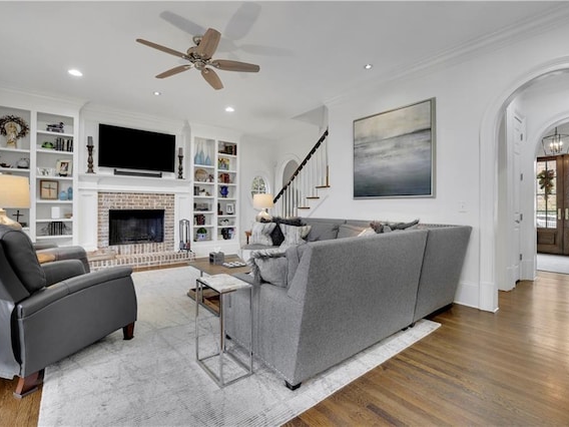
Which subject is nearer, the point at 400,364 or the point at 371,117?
the point at 400,364

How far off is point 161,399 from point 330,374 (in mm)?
1028

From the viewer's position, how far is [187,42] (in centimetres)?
323

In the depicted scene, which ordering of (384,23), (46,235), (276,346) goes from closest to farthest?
(276,346), (384,23), (46,235)

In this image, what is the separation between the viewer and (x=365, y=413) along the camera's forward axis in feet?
5.12

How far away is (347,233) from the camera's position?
161 inches

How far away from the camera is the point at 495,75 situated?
307 centimetres

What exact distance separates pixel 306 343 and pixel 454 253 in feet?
6.74

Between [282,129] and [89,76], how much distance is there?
13.0ft

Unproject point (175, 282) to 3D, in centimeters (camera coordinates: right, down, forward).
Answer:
(-160, 101, 428)

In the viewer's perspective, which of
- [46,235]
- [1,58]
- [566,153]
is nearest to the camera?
[1,58]

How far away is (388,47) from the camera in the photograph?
3.28 metres

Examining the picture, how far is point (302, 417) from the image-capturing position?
1517 millimetres

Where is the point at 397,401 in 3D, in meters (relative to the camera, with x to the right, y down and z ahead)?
(0.65, 1.08, 1.66)

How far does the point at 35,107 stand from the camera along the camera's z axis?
473cm

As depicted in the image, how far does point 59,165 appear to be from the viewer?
5020 millimetres

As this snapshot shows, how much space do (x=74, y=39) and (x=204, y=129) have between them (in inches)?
134

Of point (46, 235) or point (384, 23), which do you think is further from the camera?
point (46, 235)

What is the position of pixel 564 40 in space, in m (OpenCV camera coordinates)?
(2.59, -1.60, 2.66)

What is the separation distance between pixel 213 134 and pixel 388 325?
224 inches

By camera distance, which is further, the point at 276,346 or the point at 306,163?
the point at 306,163

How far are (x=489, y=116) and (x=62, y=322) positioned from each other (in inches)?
165

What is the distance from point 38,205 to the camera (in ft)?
16.3
